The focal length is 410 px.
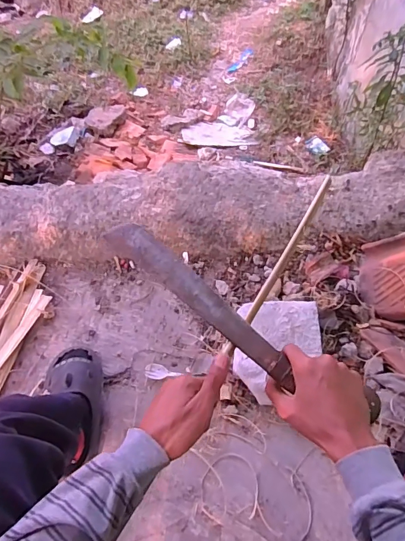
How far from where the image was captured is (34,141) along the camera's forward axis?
2.04 m

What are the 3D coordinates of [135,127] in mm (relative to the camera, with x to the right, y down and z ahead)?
(-339, -717, 2038)

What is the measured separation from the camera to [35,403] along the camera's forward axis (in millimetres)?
631

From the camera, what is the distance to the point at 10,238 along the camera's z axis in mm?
1116

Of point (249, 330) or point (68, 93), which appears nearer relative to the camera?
point (249, 330)

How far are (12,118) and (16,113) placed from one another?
5.0 cm

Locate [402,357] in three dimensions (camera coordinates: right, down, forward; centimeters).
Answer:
(45.7, 19.9, 92.7)

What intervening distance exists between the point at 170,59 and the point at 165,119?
653 millimetres

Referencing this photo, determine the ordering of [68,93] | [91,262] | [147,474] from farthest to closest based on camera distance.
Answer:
[68,93], [91,262], [147,474]

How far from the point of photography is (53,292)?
3.618 ft

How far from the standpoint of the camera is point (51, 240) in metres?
1.14

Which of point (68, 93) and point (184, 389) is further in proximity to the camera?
point (68, 93)

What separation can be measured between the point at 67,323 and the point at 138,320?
0.19 meters

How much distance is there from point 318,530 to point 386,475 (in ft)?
1.78

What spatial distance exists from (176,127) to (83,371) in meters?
1.45

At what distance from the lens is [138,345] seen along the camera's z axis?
3.392 ft

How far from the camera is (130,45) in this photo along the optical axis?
2.54 m

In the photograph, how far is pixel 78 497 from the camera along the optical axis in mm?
383

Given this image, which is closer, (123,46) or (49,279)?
(49,279)

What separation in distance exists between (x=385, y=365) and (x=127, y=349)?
0.62 meters

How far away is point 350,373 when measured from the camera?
0.48m

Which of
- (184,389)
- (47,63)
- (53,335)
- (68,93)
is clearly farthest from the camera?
(47,63)

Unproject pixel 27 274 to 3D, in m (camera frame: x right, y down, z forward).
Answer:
(-0.474, 0.010, 1.099)
